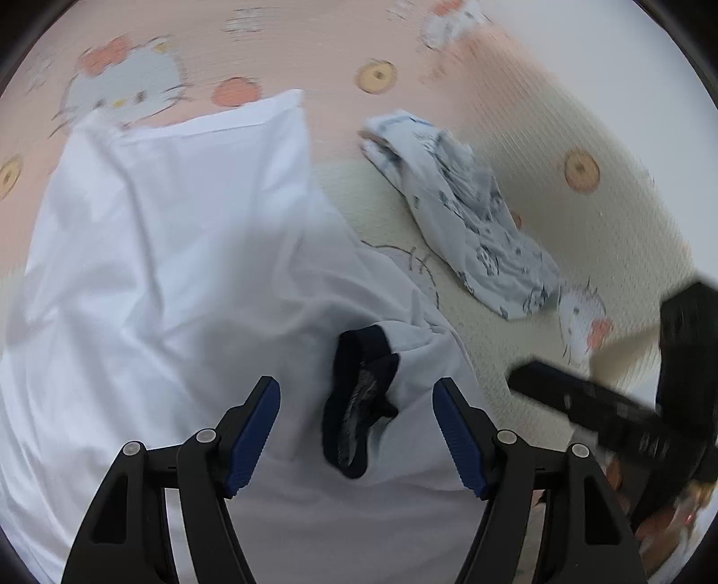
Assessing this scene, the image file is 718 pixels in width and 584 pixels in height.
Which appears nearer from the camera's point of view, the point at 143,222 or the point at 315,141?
the point at 143,222

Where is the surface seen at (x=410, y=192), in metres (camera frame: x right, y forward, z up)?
(0.053, 0.252, 0.111)

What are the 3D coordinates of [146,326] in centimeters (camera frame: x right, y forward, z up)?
(-12.1, 12.5, -1.2)

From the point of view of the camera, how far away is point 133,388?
0.355 ft

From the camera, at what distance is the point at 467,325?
0.227 m

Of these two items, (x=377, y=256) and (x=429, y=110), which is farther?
(x=429, y=110)

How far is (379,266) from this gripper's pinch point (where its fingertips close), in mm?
96

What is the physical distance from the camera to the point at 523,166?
30.6 cm

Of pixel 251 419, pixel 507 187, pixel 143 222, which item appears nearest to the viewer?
pixel 251 419

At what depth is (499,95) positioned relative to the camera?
27.9 cm

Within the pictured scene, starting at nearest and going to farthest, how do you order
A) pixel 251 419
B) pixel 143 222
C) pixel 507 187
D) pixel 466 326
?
pixel 251 419 → pixel 143 222 → pixel 466 326 → pixel 507 187

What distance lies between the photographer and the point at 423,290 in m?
0.224

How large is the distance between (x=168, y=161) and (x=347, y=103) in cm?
25.9

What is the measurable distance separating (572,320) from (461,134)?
1.072 feet

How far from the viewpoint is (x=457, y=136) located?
0.358 meters

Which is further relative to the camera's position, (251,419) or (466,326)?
(466,326)

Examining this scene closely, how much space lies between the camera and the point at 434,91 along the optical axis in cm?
32.5

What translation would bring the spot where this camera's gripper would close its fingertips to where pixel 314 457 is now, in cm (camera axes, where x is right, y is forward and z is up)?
(-2.2, 0.1, -4.7)

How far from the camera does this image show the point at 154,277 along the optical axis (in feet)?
0.454

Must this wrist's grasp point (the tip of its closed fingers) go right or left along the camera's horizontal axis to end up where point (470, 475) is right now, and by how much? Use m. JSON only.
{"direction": "right", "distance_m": 0.035}

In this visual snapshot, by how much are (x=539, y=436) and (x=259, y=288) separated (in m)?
0.281

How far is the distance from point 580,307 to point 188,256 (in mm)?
461

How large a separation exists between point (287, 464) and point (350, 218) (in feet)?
0.637

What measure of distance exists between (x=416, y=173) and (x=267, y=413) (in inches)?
9.45

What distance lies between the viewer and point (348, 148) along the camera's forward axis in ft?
0.935

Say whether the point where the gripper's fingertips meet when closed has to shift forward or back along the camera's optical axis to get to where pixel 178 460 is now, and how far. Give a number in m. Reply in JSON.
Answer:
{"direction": "back", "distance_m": 0.074}

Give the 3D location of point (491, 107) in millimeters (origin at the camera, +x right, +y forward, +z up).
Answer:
(203, 298, 297)
